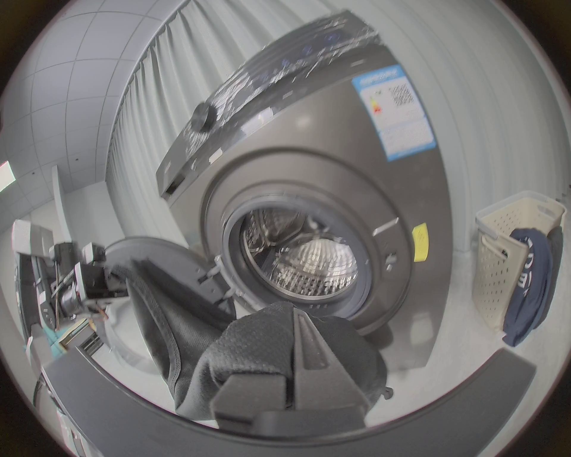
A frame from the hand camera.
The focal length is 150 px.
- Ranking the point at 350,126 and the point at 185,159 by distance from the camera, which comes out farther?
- The point at 185,159
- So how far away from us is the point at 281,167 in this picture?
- Around 221 mm
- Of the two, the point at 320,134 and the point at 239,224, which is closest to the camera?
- The point at 320,134
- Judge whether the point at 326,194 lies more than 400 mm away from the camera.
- No
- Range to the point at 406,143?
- Around 136 mm
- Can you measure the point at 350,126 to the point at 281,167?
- Around 111 mm
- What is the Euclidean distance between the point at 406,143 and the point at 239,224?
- Around 331 mm
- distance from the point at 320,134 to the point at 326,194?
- Around 81 mm
